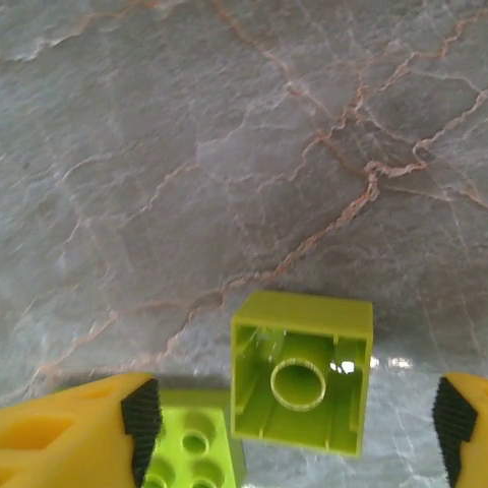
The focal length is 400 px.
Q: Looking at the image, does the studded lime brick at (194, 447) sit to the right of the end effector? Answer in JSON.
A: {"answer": false}
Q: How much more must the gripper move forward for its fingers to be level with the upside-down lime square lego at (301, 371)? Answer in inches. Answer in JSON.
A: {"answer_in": 0.2}
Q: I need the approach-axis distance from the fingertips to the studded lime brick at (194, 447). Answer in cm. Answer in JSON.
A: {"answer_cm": 0.8}
